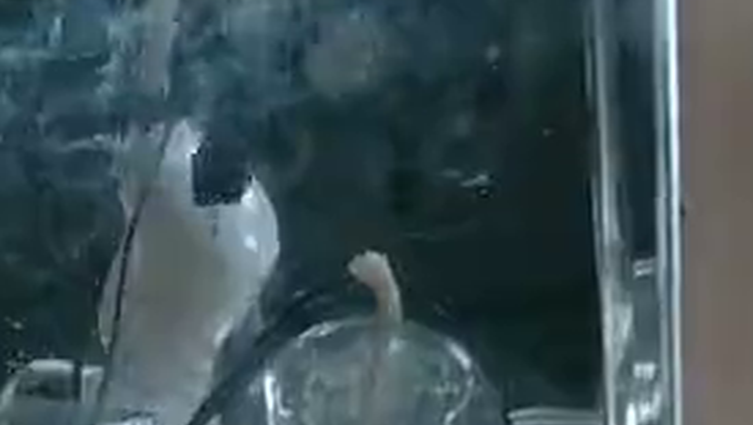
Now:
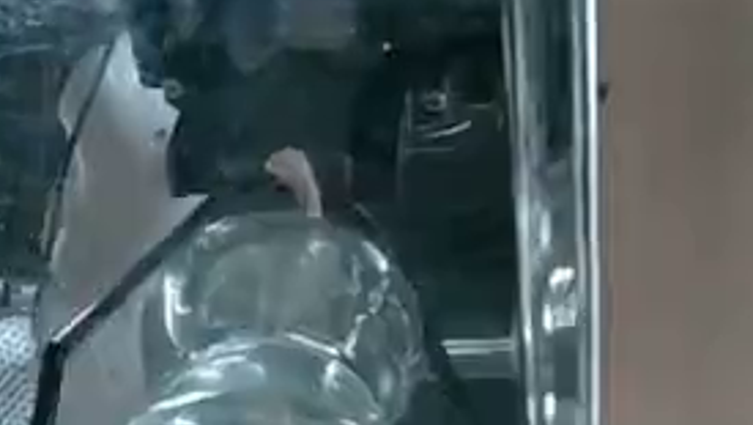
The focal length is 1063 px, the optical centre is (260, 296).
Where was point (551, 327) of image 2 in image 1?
[635, 423]
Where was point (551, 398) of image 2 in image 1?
out of view
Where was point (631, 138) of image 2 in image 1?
[704, 256]
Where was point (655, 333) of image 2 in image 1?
out of view
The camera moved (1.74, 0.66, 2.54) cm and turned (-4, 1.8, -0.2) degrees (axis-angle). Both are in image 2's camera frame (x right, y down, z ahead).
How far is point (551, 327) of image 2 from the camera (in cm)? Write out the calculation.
Same point in image 1: (635, 423)
Lens distortion: small
Corrected for the turn = (635, 423) rotated by (4, -1.8, 0.2) degrees = (595, 349)
Shift in x = 595 − 551 = 44 px
Pixels from centre = 595 − 260 = 335 px
Depth = (focal length × move right − pixels from centre × move ahead) / shift = (1063 × 1.74 − 335 × 2.54) / 44 = (1849.62 − 850.9) / 44 = 998.72 / 44 = 22.7 cm
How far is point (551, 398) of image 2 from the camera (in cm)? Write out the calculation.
Same point in image 1: out of view, so can't triangulate
Estimated depth ≈ 23.9 cm
